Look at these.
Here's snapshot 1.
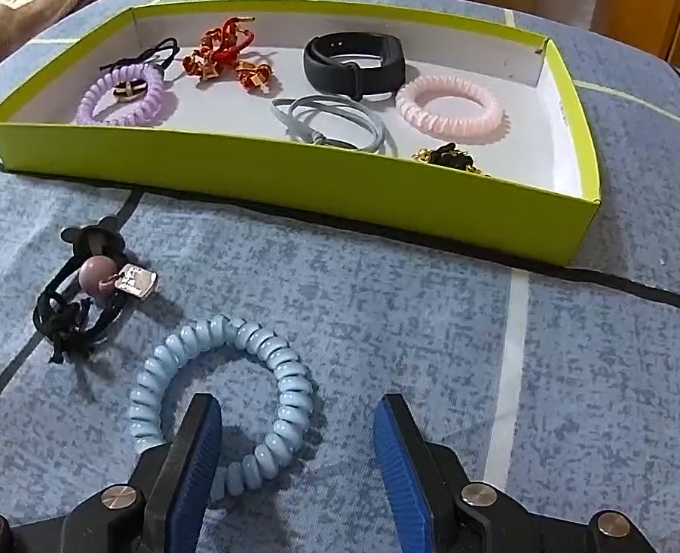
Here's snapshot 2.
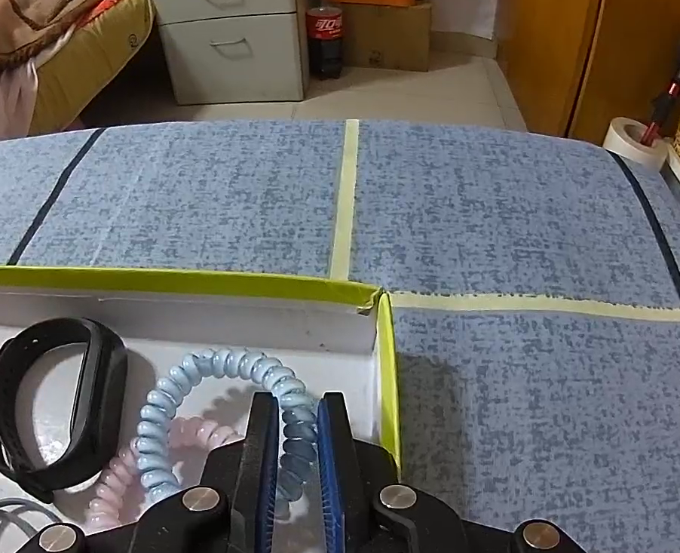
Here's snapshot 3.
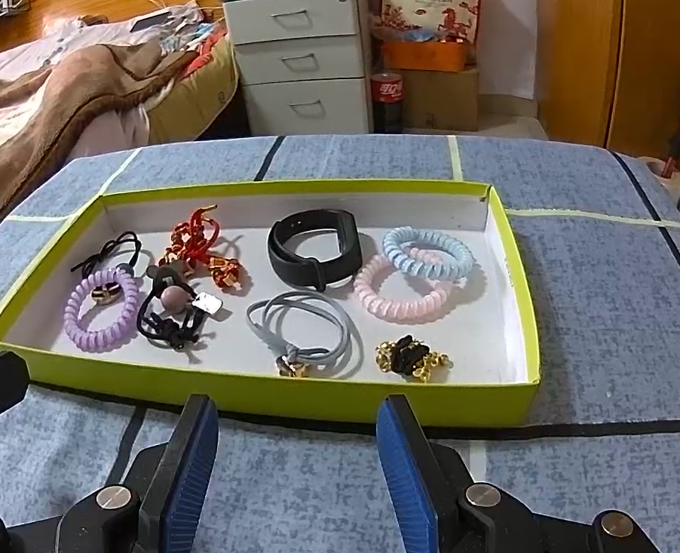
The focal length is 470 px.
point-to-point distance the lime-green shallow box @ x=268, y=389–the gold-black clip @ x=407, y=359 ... 6.3 centimeters
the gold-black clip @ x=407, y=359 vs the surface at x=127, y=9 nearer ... the gold-black clip @ x=407, y=359
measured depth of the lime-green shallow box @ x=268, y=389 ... 17.9 centimeters
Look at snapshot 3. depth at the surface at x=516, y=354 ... 20.4 centimeters
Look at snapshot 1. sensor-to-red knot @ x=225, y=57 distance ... 23.2 centimeters
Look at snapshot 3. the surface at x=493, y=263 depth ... 26.2 centimeters
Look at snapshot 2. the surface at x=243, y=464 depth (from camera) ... 8.4 centimeters
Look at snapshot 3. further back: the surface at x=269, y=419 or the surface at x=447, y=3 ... the surface at x=447, y=3
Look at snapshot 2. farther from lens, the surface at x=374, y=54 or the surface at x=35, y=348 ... the surface at x=374, y=54
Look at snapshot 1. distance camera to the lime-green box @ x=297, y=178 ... 15.9 centimeters
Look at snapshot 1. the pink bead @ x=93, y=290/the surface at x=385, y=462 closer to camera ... the surface at x=385, y=462
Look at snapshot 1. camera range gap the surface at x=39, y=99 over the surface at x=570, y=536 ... 14.0 centimeters
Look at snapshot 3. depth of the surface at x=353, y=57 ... 124.1 centimeters
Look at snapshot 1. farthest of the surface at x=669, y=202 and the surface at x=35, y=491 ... the surface at x=669, y=202
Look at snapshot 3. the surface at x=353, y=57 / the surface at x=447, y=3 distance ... 43.4 centimeters
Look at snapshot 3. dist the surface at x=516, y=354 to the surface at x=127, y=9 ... 195.7 centimeters
